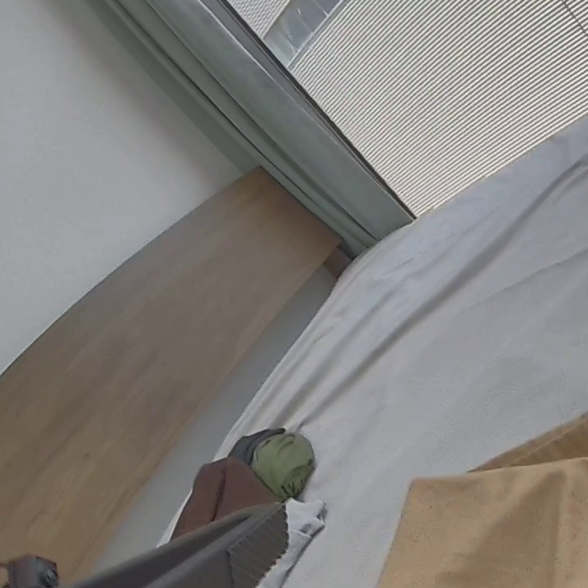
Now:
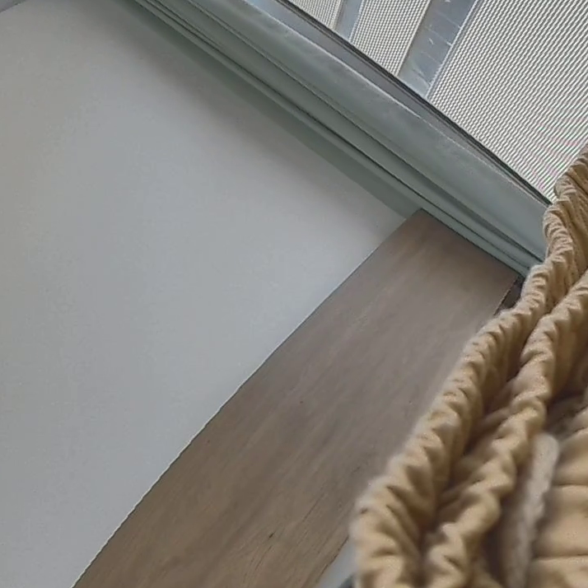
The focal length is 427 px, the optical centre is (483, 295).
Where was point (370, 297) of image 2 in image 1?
[199, 240]
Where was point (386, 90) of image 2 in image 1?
[247, 47]
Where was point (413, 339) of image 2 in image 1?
[236, 284]
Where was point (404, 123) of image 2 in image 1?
[258, 82]
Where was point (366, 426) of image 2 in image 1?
[184, 358]
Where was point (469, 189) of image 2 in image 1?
[307, 153]
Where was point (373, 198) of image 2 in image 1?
[215, 148]
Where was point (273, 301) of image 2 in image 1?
[106, 232]
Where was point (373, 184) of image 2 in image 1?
[218, 135]
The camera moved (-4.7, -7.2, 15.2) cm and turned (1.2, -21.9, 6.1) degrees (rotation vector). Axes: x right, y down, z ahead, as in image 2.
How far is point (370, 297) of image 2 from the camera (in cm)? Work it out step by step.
Same point in image 1: (199, 240)
Lens distortion: too large to triangulate
Estimated depth ≈ 113.4 cm
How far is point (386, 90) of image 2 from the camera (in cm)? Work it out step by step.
Same point in image 1: (247, 47)
Lens distortion: too large to triangulate
Estimated depth ≈ 120.9 cm
